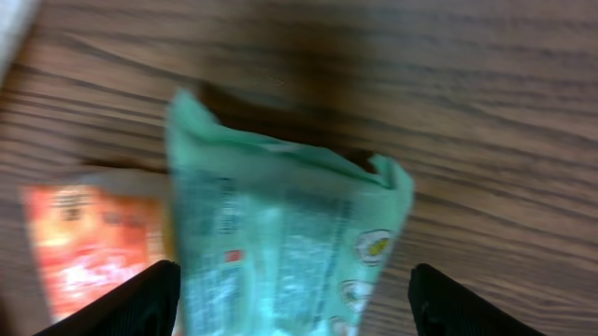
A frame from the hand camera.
(1) whats the distance to the green packet at (290, 219) from the gripper fingers
Solution: 0.7 in
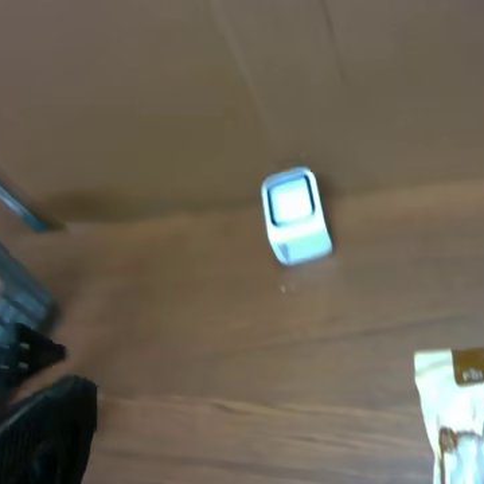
(2) whats the distance to the packet at (469, 381) from the gripper fingers
Solution: 16.5 in
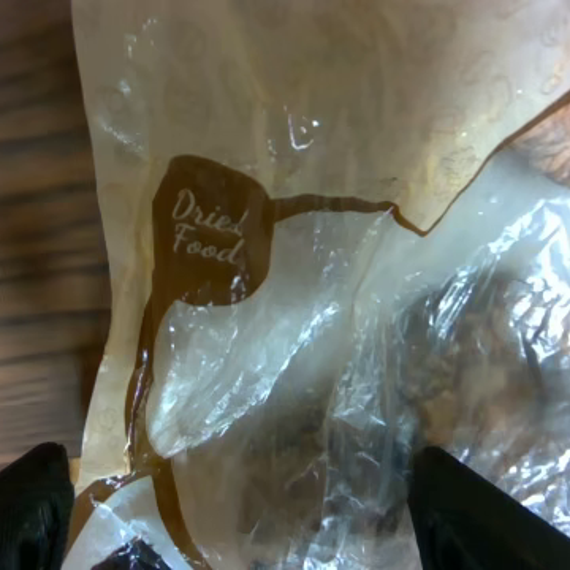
(3) whats the distance to the packet at (371, 314) from the gripper fingers
Solution: 1.5 in
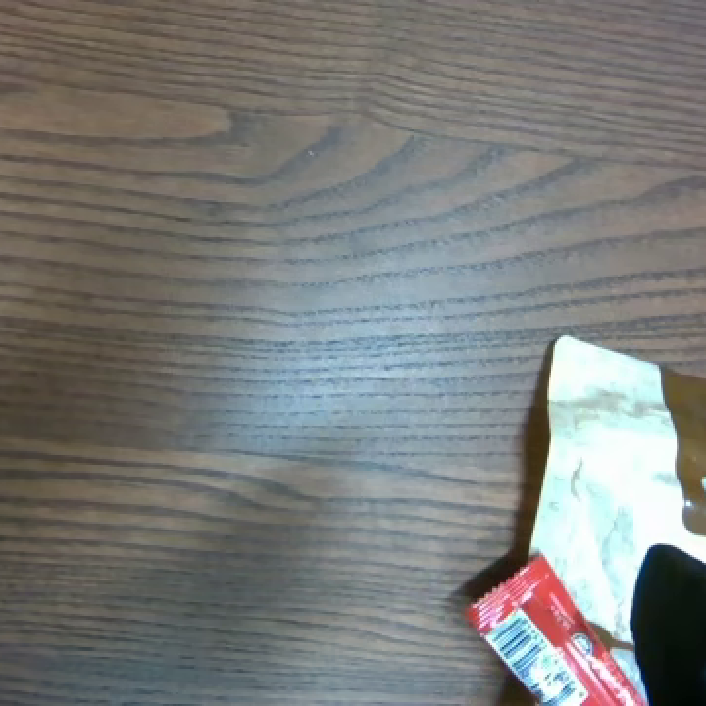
(4) whats the distance to the red packet at (530, 624) from the gripper fingers
Solution: 6.0 in
